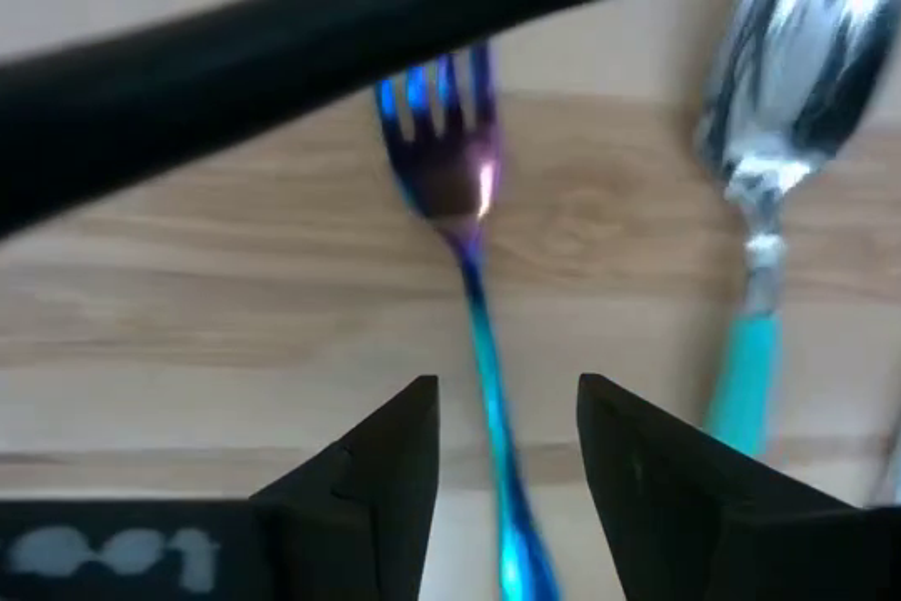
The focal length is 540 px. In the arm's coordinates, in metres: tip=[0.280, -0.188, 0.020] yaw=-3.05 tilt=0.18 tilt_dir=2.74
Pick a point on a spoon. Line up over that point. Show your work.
Spoon: pixel (805, 50)
Going straight down, the gripper lands at: (480, 314)
Offset right in the image ~ 0.070 m
Offset up in the image ~ 0.064 m
Image right, in the arm's axes = (cos(yaw), sin(yaw)) = (cos(-3.05), sin(-3.05)) = (-0.996, -0.091)
Image up, in the arm's axes = (-sin(yaw), cos(yaw)) = (0.091, -0.996)
Move = offset right * image right + offset up * image up = 0.070 * (-0.996, -0.091) + 0.064 * (0.091, -0.996) = (-0.064, -0.070) m
New position = tip + move = (0.280, -0.188) + (-0.064, -0.070) = (0.216, -0.258) m
Length of the move = sqrt((-0.064)**2 + (-0.070)**2) = 0.095 m
Lined up before the move (within 0.02 m)? 0.095 >= 0.02, so no
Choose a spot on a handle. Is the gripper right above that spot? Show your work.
Handle: pixel (734, 418)
Going straight down, the gripper lands at: (480, 314)
Offset right in the image ~ 0.075 m
Offset up in the image ~ -0.035 m
Image right, in the arm's axes = (cos(yaw), sin(yaw)) = (cos(-3.05), sin(-3.05)) = (-0.996, -0.091)
Image up, in the arm's axes = (-sin(yaw), cos(yaw)) = (0.091, -0.996)
Move = offset right * image right + offset up * image up = 0.075 * (-0.996, -0.091) + (-0.035) * (0.091, -0.996) = (-0.078, 0.028) m
New position = tip + move = (0.280, -0.188) + (-0.078, 0.028) = (0.202, -0.160) m
Length of the move = sqrt((-0.078)**2 + 0.028**2) = 0.083 m
Lined up (within 0.02 m)? 0.083 >= 0.02, so no
